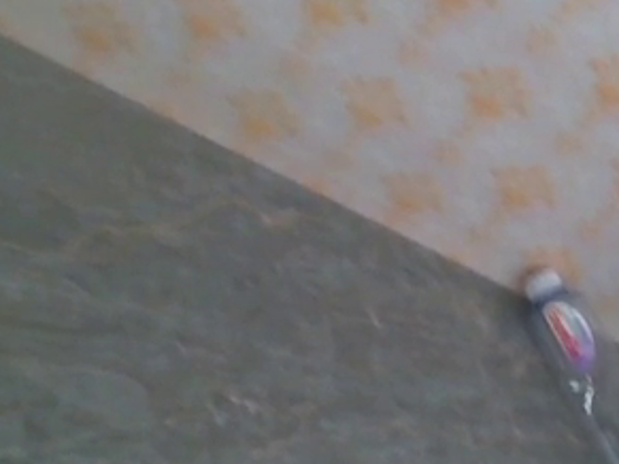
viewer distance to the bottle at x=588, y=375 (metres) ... 0.665
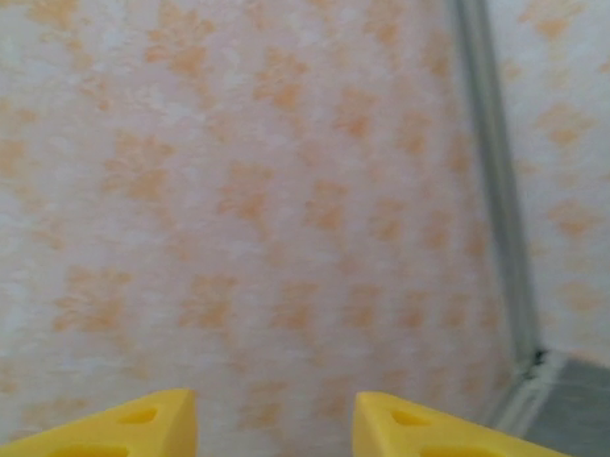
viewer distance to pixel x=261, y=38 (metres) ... 0.399
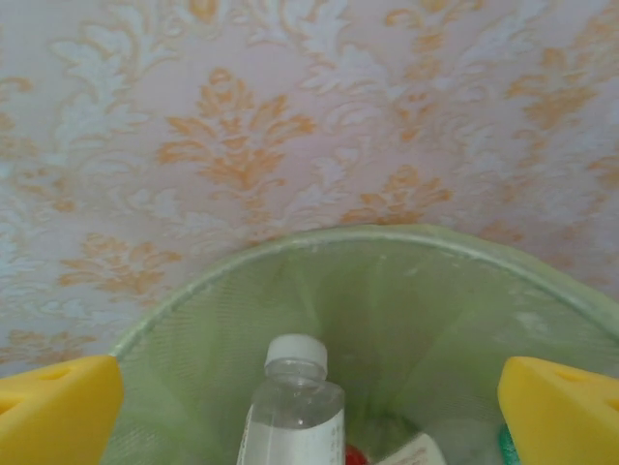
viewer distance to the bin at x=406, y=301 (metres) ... 0.216
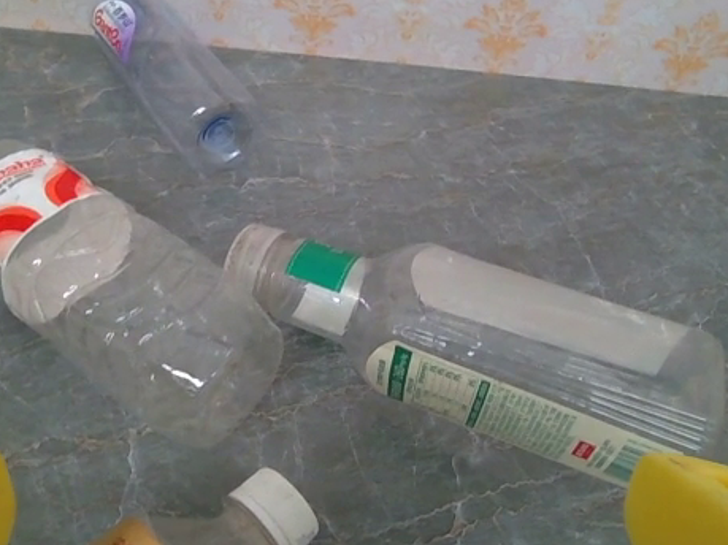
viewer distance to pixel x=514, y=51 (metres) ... 0.477
